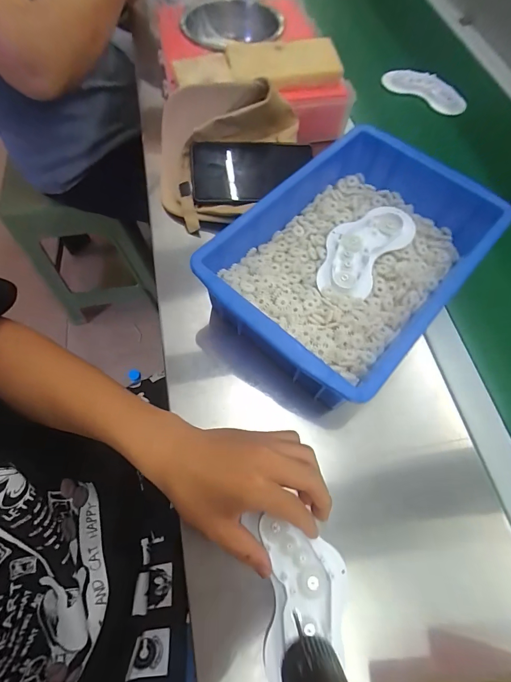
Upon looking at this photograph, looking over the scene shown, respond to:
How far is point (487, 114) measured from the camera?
0.73 metres

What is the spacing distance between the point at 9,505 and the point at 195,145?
1.436 feet

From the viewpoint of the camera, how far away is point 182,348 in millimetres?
1424

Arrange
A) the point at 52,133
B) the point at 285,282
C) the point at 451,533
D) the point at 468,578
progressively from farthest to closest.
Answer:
1. the point at 451,533
2. the point at 468,578
3. the point at 52,133
4. the point at 285,282

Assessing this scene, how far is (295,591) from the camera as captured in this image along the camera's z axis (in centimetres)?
27.0

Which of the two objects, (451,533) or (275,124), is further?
(451,533)

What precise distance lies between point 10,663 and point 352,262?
485 mm

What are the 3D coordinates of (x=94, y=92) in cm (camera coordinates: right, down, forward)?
(-32.6, -50.3, 66.0)

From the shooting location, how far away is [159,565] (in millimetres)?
398

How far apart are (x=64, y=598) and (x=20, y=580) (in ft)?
0.12

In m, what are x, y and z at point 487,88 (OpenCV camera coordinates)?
(0.483, -0.524, 0.678)

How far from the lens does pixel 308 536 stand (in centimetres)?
28.0

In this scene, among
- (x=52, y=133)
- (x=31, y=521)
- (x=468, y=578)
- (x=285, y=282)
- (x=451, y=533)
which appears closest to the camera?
(x=31, y=521)

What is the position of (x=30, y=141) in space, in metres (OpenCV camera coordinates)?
(-0.475, -0.423, 0.689)

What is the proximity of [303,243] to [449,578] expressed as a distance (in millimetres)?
1299

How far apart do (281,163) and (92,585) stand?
21.50 inches

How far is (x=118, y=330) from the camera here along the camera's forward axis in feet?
4.06

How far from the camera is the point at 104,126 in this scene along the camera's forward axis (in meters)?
0.67

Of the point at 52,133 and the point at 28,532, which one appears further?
the point at 52,133

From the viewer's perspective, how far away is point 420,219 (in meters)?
0.41

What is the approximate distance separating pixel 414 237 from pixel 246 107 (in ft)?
0.84

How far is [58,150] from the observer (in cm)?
69.6

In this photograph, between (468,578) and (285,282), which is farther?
(468,578)
